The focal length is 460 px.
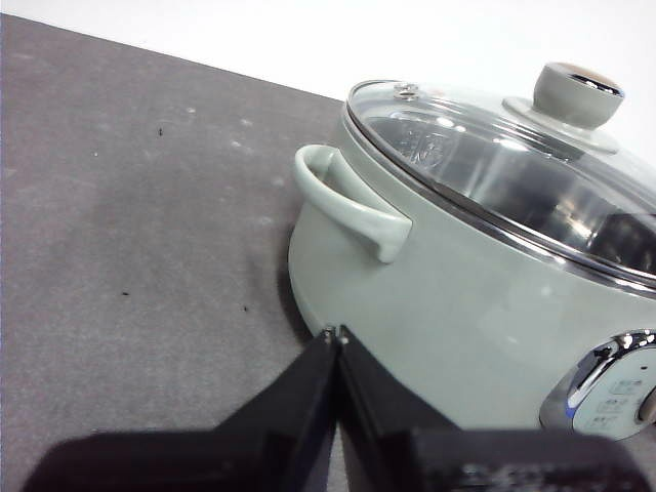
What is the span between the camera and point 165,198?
38.2 cm

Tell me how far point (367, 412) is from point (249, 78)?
708 millimetres

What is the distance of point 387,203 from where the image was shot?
0.220 meters

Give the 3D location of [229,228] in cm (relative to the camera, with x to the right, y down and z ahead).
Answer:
(-8.6, -1.5, 37.6)

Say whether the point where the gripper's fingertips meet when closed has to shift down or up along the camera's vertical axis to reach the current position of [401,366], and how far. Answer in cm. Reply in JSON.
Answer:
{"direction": "down", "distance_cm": 3.4}

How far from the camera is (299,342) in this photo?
299mm

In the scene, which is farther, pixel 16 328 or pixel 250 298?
pixel 250 298

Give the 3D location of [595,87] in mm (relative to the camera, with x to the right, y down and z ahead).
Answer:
(136, -84, 245)

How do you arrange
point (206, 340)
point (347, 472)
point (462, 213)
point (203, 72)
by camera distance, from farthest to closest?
point (203, 72) > point (206, 340) > point (462, 213) > point (347, 472)

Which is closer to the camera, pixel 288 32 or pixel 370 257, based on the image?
pixel 370 257

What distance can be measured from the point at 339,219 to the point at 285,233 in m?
0.187

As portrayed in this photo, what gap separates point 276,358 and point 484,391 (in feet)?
0.403

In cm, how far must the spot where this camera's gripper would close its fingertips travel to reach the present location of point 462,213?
9.7

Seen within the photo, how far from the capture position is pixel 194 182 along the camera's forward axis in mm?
415

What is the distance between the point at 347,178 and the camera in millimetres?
240

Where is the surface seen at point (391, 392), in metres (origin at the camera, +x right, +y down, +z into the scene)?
(0.011, 0.029, 0.092)

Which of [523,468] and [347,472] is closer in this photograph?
[523,468]

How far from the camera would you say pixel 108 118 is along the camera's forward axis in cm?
46.4

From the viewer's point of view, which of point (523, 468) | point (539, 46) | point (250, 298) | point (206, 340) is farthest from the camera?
point (539, 46)

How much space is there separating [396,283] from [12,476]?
182 mm

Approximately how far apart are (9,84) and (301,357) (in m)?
0.502

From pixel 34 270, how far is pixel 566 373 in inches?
11.62

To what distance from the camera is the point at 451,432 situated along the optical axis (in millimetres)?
58

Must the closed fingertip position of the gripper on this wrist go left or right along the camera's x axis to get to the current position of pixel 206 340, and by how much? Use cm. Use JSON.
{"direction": "left", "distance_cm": 7.7}

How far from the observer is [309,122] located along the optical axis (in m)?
0.641

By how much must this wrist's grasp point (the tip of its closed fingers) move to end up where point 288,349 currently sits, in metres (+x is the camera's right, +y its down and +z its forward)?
(-0.029, 0.037, 0.159)

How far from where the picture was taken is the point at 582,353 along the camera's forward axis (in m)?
0.207
